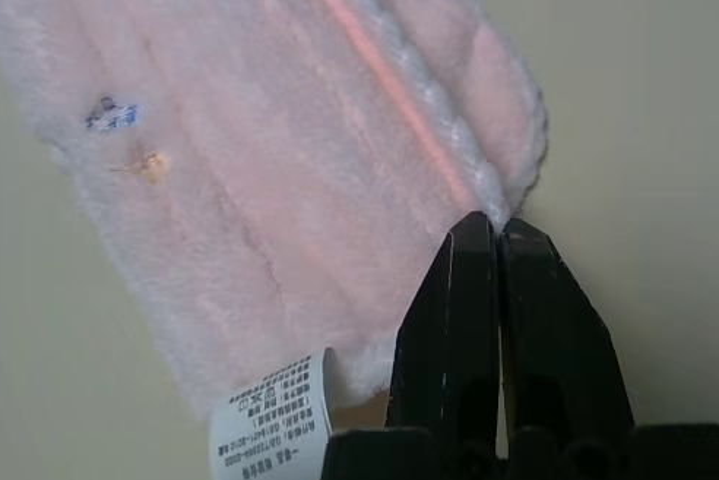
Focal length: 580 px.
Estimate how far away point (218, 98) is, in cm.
15.2
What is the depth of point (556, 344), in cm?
8.6
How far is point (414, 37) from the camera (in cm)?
16.1
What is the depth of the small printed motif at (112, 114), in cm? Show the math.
Real span ≈ 1.3 cm
Edge pixels: (89, 114), (138, 114)
Apparent span = 138 - 89 = 49 px
Depth = focal length × real span / apparent span = 580 × 1.3 / 49 = 15.4 cm
